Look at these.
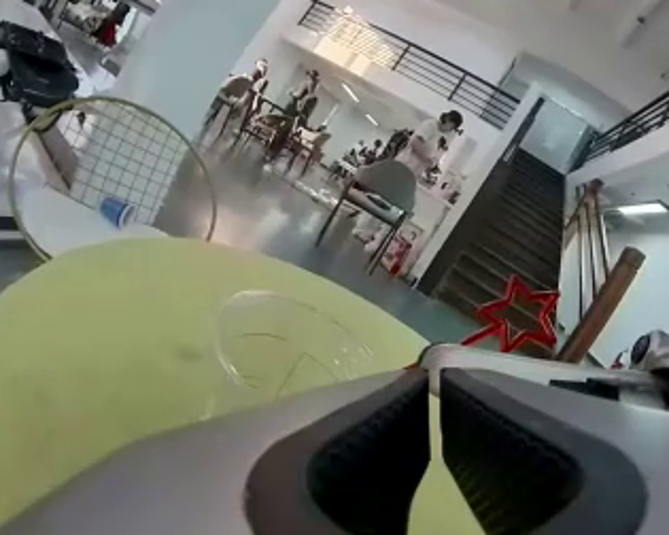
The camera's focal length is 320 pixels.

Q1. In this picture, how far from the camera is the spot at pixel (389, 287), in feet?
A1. 7.6

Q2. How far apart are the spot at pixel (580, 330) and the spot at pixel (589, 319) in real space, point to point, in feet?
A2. 0.4

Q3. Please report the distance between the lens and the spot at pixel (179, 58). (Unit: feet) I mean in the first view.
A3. 2.7

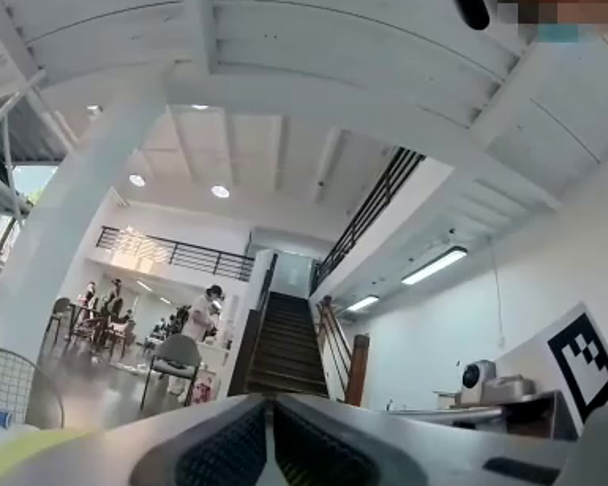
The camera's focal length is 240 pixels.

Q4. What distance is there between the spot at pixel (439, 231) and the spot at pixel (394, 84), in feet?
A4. 6.2

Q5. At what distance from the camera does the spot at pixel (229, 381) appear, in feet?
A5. 7.2

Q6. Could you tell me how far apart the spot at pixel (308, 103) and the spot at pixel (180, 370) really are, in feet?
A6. 8.4

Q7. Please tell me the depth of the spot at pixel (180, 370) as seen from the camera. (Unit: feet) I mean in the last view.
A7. 6.4

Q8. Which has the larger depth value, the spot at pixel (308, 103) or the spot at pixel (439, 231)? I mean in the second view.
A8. spot at pixel (439, 231)

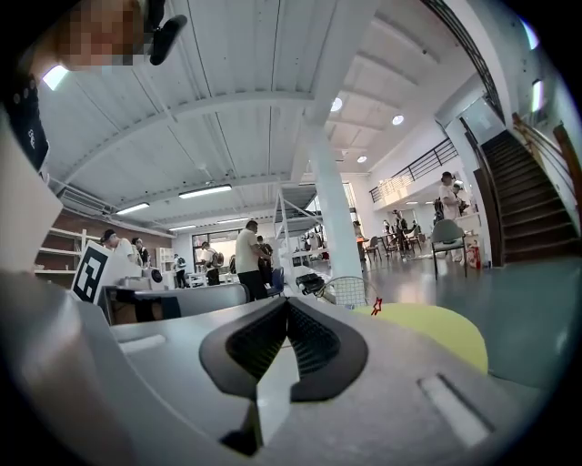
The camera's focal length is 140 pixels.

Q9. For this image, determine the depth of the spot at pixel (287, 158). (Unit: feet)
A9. 8.4

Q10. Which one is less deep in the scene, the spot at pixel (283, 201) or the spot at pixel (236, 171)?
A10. spot at pixel (283, 201)

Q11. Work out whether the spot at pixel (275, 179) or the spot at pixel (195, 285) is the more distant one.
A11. spot at pixel (195, 285)

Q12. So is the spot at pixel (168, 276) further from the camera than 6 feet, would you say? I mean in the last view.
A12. Yes.

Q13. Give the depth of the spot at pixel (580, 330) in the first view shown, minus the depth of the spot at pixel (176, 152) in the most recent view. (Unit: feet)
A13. 1.3

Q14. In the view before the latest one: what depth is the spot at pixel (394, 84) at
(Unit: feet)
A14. 5.0

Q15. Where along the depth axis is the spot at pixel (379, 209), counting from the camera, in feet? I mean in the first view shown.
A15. 7.4

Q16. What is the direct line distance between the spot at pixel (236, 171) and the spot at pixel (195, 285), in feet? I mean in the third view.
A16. 11.7

